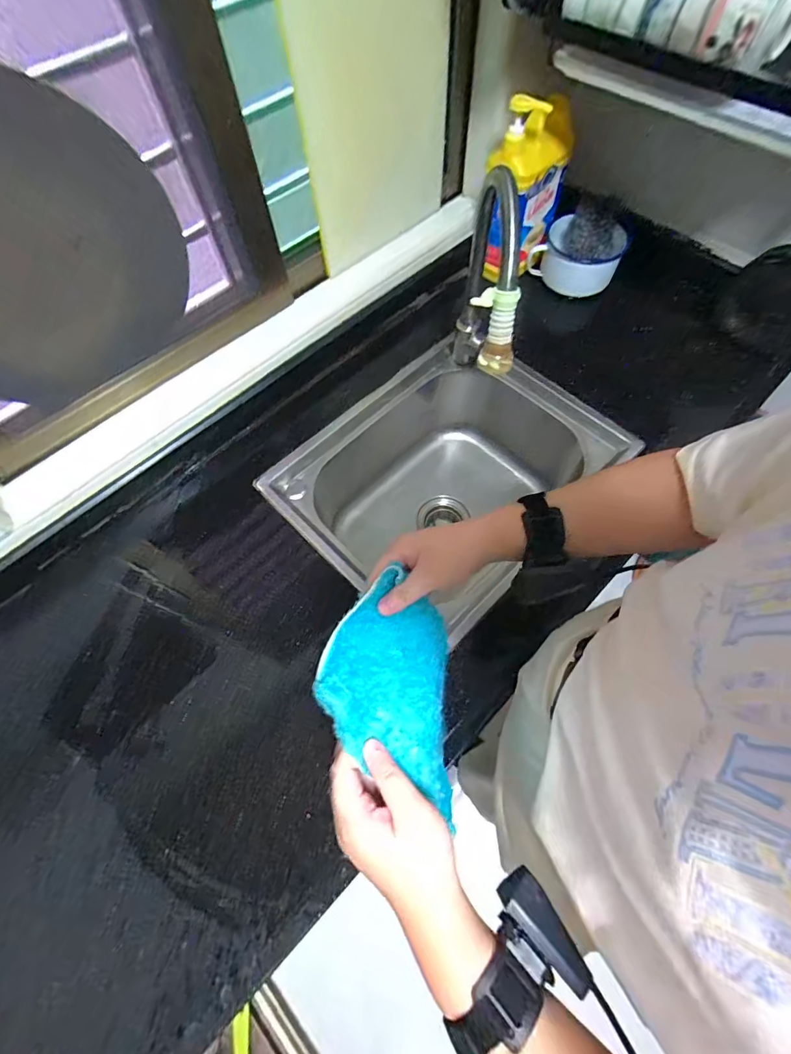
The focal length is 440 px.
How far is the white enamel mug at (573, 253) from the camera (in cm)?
90.2
